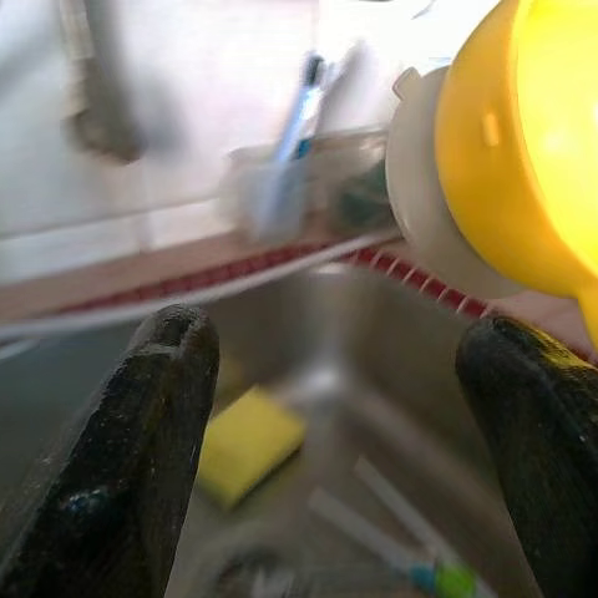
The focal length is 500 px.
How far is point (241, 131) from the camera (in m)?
0.465
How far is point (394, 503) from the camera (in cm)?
40.2
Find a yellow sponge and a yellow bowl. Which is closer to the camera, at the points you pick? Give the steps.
Yellow sponge: at (256, 432), depth ≈ 43.6 cm
Yellow bowl: at (555, 67), depth ≈ 17.8 cm
Compare the depths: 17.8 < 43.6
Closer: yellow bowl
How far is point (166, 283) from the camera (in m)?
0.408
